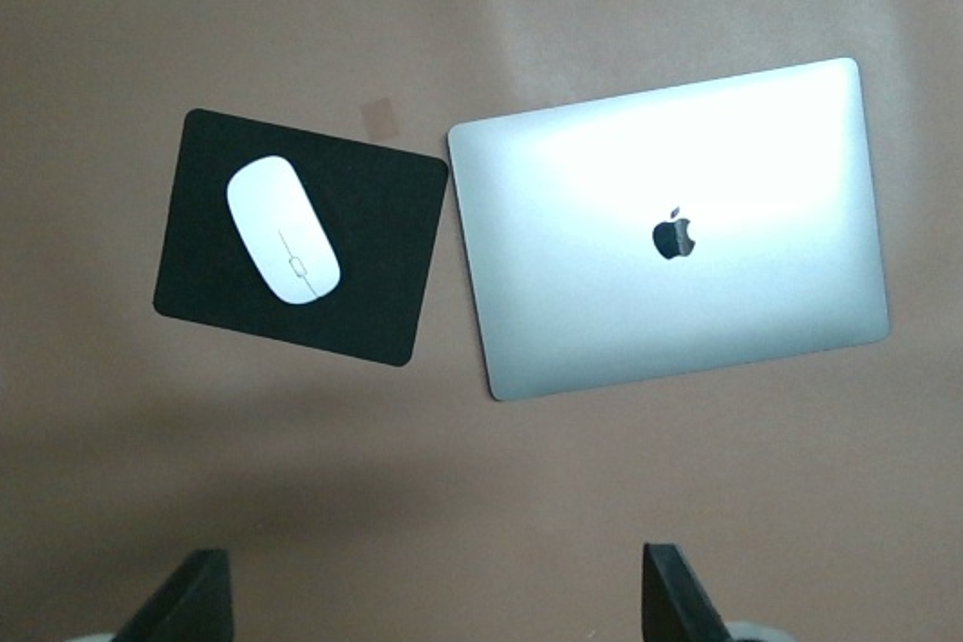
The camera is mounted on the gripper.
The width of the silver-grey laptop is 0.21 m.
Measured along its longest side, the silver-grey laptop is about 0.30 m.
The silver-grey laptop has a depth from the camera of 0.52 m.
